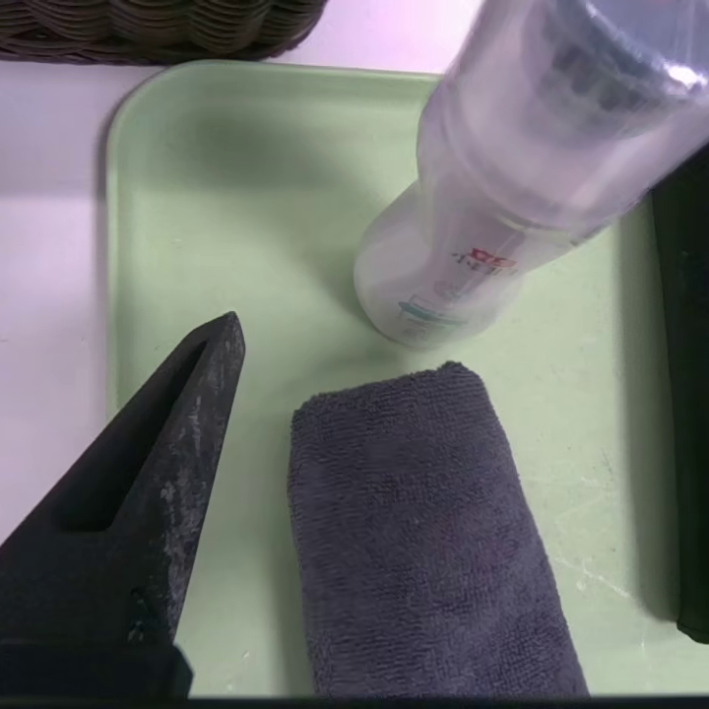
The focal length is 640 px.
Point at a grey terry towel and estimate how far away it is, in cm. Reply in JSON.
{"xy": [430, 599], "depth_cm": 15.7}
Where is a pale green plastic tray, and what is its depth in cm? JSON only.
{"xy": [264, 151], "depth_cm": 21.7}
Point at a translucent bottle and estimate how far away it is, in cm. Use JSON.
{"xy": [592, 87], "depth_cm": 7.8}
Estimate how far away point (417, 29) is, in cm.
24.5
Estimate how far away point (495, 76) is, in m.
0.090
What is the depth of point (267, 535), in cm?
19.2
